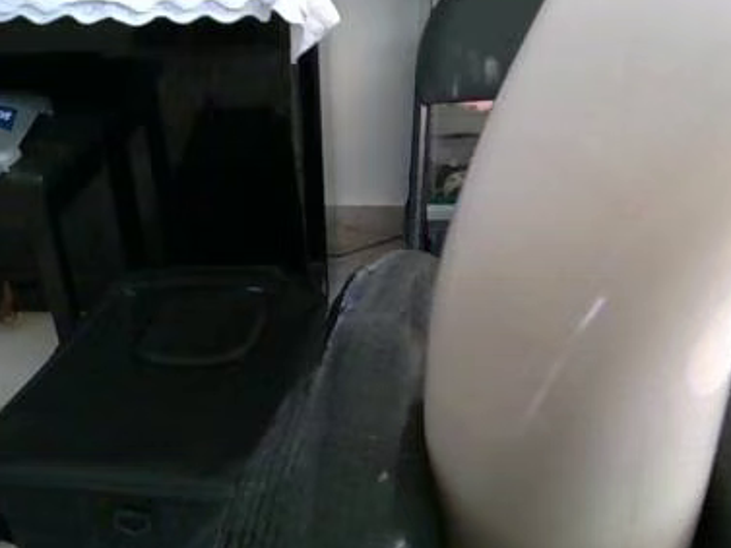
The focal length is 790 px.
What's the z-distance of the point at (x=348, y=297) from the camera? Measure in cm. 7.9 centimeters
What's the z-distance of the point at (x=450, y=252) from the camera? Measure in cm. 6.3 centimeters
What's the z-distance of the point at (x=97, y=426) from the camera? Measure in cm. 90.8 centimeters
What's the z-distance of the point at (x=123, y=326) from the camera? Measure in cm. 109.3 centimeters
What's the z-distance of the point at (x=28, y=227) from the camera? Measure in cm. 103.1 centimeters
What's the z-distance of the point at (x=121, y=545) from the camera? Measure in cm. 88.9 centimeters
